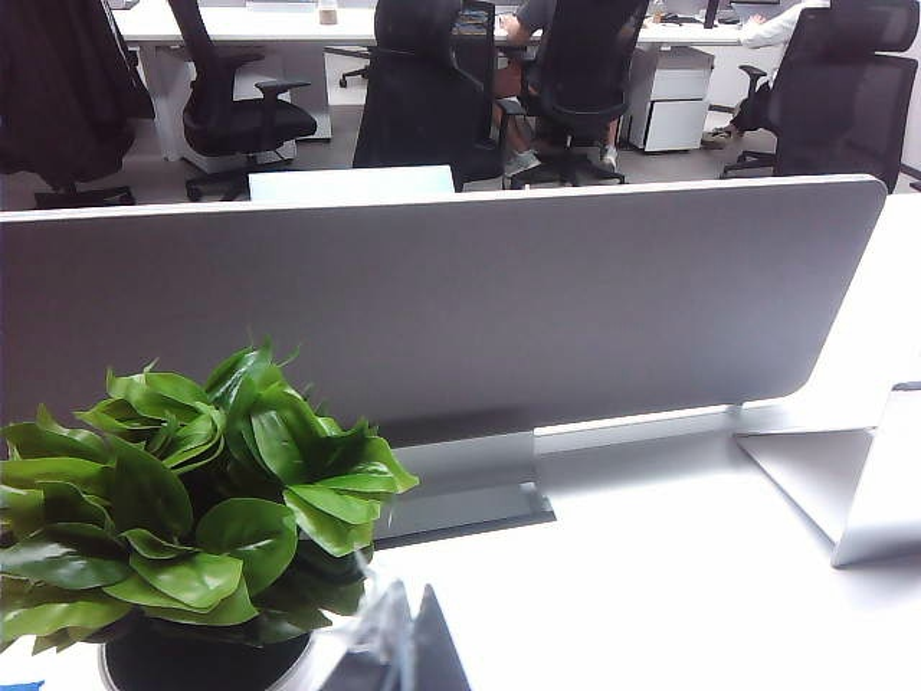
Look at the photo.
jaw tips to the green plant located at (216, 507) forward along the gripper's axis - 213 mm.
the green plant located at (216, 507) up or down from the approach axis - Down.
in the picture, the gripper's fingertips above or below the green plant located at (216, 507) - Below.
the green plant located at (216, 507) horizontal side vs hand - Left.
